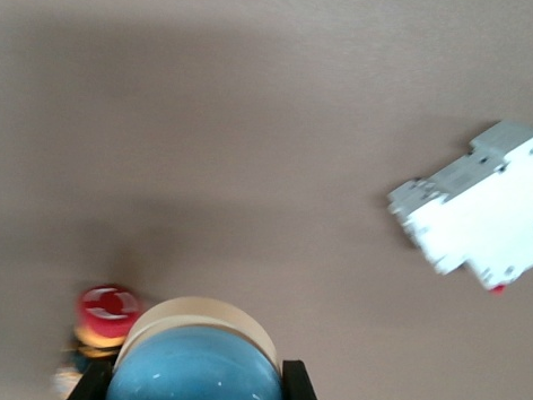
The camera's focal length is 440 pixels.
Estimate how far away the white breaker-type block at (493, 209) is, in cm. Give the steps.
Real size ≈ 6.9 cm
Edge pixels: (460, 157), (531, 267)
Size in the image = √((531 - 460)² + (267 - 157)²) = 131 px
Depth = focal length × real size / size in the image = 440 × 6.9 / 131 = 23.2 cm
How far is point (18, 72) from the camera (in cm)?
23.6
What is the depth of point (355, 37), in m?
0.224
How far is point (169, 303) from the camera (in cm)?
15.3
